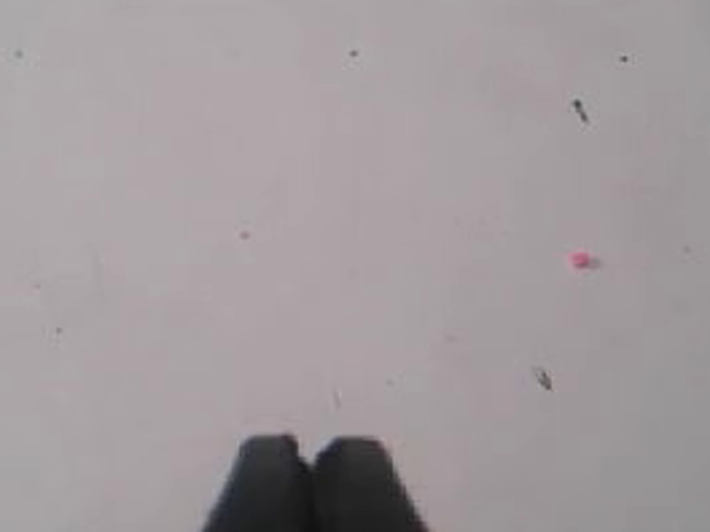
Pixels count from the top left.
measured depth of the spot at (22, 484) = 23.7 centimeters
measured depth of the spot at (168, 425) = 24.6 centimeters
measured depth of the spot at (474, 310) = 26.8 centimeters
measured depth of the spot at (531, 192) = 28.9 centimeters
